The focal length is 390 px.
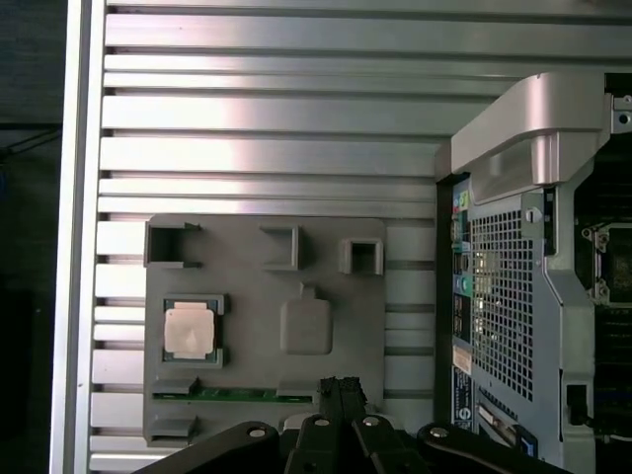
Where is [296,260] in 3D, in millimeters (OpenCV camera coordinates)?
(-14, 15, 318)

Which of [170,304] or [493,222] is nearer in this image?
[493,222]

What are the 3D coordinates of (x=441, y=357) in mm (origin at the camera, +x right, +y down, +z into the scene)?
(113, 103, 344)

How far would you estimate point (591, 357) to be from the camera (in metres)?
0.192

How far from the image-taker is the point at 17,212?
1209mm

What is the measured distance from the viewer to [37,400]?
1.182m

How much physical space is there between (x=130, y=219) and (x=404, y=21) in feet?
1.054

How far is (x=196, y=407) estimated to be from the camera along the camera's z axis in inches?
13.86

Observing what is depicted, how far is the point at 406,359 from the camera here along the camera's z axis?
36.1 centimetres

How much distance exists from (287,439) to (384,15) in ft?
1.266

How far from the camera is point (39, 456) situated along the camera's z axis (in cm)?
118.3

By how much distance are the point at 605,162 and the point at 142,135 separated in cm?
42.5

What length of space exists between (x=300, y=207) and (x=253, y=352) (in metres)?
0.139

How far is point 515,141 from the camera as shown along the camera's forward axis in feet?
0.714

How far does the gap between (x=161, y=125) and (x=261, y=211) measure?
4.93 inches

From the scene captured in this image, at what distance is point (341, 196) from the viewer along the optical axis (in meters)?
0.366

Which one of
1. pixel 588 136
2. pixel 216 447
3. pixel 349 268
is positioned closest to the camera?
pixel 216 447

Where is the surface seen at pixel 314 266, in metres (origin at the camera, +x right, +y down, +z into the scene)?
(0.000, 0.023, 0.358)

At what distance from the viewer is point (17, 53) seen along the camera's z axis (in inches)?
48.81

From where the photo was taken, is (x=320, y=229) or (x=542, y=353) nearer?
(x=542, y=353)

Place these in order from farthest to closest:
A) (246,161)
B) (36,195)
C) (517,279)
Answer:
1. (36,195)
2. (246,161)
3. (517,279)

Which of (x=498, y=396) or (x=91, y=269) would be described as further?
(x=91, y=269)

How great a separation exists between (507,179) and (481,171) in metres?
0.043
